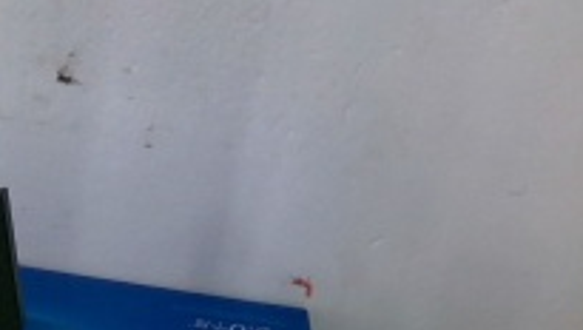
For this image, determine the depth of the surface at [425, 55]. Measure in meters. 0.256 m
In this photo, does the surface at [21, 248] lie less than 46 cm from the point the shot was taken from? yes
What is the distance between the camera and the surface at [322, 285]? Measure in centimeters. 27.9 cm
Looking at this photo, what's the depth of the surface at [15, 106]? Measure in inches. 9.7 in
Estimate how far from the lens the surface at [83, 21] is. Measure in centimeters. 24.1 cm
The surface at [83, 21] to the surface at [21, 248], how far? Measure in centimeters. 10.3 cm
